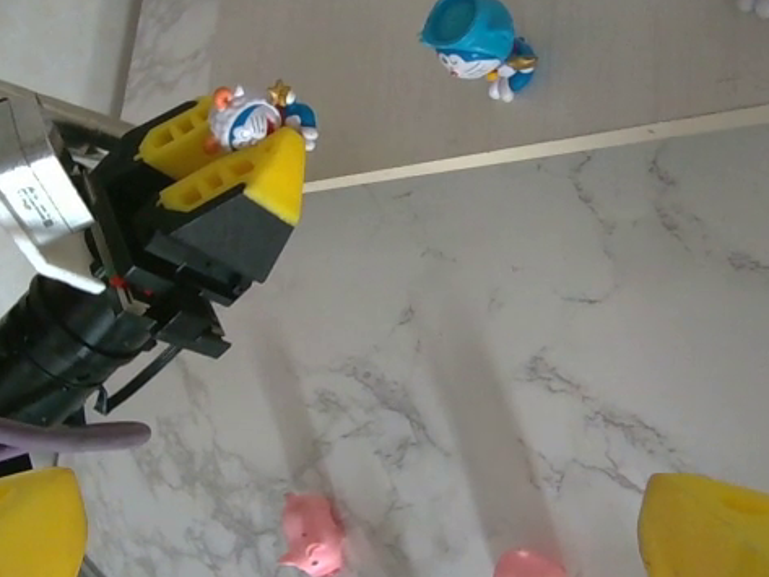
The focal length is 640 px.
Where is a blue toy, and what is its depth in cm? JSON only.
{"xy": [472, 33], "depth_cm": 21.4}
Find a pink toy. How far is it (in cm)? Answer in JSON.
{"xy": [312, 527], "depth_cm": 35.8}
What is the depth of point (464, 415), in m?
0.32
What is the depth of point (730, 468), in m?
0.23
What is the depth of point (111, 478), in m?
0.59
